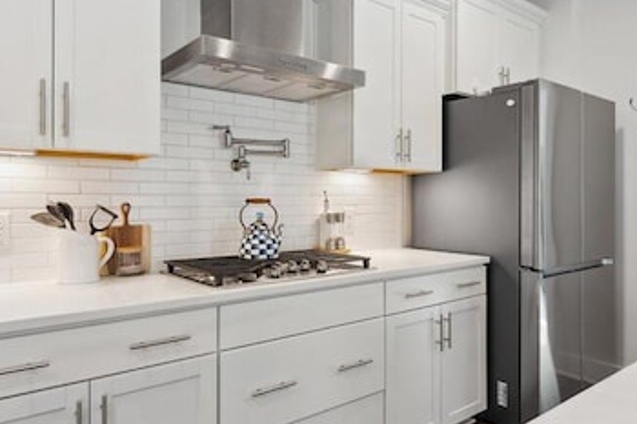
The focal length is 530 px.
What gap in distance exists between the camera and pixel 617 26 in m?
3.32

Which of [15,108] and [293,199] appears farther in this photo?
[293,199]

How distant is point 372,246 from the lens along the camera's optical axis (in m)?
3.18

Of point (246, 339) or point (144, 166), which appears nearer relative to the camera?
point (246, 339)

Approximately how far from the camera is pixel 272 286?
6.20 ft

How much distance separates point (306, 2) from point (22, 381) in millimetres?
2300

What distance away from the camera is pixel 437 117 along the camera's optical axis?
299cm

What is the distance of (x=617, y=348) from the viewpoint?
328 centimetres

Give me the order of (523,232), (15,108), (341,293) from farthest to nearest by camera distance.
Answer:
(523,232), (341,293), (15,108)

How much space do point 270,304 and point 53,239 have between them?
890mm

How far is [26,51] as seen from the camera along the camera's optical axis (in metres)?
1.78

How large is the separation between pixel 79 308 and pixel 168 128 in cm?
106

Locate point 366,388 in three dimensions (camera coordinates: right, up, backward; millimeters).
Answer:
(208, -743, -2194)

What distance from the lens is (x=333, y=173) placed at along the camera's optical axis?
9.94 ft

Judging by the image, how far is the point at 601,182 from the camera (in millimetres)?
2992

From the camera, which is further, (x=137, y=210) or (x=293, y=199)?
(x=293, y=199)

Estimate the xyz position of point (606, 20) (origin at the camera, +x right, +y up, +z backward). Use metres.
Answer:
(1.93, 1.27, -3.38)

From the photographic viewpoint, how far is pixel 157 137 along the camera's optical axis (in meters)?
2.02

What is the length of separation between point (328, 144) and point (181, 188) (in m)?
0.83

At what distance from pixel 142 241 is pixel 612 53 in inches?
123

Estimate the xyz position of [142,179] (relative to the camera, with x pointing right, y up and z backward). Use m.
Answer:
(-0.74, 0.14, -2.31)

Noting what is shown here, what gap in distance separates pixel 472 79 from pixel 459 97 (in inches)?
5.4

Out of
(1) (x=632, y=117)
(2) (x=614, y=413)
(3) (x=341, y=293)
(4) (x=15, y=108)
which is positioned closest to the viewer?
(2) (x=614, y=413)
